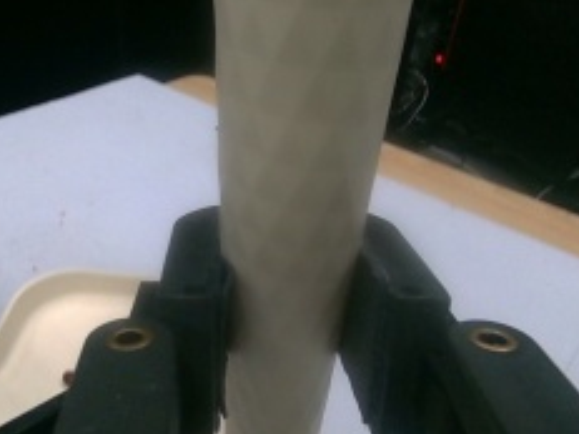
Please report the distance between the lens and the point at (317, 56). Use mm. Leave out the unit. 65
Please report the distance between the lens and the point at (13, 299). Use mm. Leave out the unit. 286
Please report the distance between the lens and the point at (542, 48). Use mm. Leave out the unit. 1653
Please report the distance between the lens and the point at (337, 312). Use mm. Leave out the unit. 92
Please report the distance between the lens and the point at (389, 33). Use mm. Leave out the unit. 68
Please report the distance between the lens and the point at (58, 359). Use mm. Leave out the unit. 278
